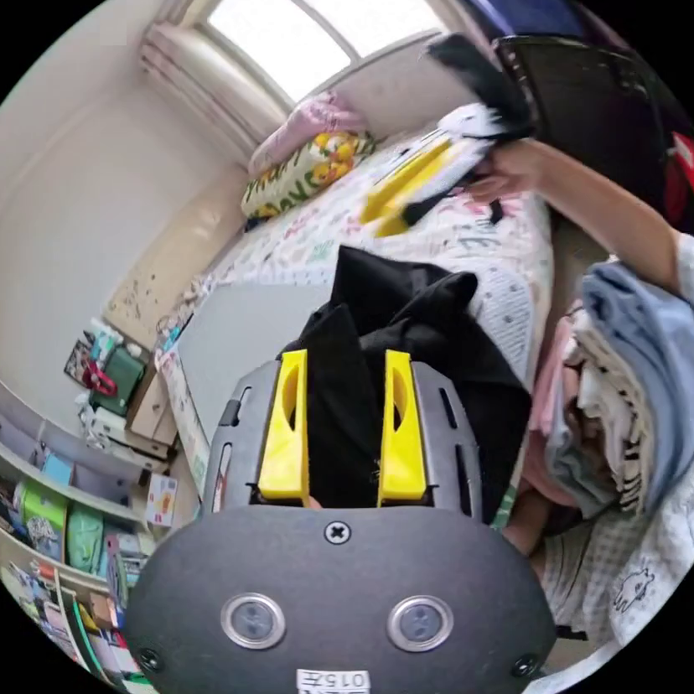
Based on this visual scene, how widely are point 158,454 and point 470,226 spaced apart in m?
2.84

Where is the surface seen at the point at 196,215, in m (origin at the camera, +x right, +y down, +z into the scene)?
(-1.758, -1.536, 2.163)

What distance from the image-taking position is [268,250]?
1248mm

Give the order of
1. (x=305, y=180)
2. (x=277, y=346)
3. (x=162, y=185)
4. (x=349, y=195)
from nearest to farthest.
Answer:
(x=277, y=346) < (x=349, y=195) < (x=305, y=180) < (x=162, y=185)

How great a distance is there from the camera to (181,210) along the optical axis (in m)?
2.04

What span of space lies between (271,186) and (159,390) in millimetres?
1985

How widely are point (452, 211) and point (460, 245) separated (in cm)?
14.4

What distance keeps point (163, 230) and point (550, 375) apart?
3198 millimetres

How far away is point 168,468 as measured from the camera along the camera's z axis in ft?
5.89

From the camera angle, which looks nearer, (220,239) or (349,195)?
(349,195)

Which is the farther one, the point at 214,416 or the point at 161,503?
the point at 161,503

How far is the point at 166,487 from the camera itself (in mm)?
1519

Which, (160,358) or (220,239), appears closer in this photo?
(160,358)

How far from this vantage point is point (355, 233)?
28.87 inches

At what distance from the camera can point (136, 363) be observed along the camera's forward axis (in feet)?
5.68

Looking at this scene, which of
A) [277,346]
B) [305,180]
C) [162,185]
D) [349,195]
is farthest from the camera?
[162,185]

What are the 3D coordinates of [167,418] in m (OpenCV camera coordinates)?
(-1.647, 0.652, 1.716)

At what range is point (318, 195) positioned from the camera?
4.596 ft

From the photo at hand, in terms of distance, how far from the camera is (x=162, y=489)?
1.48 meters

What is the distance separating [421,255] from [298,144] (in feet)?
5.36

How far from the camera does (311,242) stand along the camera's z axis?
0.92 meters

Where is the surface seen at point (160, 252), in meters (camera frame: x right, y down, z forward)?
(-2.042, -1.036, 1.968)

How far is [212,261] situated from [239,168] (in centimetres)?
132.3
